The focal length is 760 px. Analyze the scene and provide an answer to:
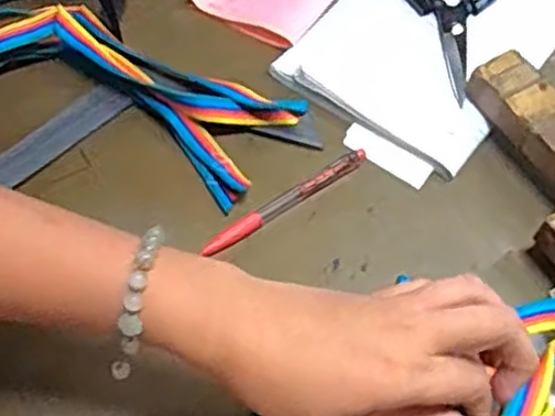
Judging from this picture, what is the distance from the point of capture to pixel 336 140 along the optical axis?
0.525 meters

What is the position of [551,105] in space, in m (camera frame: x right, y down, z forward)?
(0.176, -0.066, 0.504)

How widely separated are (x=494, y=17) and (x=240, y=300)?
37.1 centimetres

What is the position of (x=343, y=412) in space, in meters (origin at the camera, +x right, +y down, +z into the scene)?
(0.027, 0.085, 0.313)

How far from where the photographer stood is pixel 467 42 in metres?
0.562

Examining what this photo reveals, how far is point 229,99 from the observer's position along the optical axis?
0.512 m

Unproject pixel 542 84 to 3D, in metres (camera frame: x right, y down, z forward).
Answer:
(0.174, -0.081, 0.515)

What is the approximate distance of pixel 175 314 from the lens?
12.42 inches

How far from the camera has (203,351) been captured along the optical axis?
1.036 feet

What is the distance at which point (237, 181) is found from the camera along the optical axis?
495mm

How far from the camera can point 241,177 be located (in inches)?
19.57

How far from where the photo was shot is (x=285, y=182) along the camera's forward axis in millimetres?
502

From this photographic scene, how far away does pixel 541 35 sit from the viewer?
0.584m
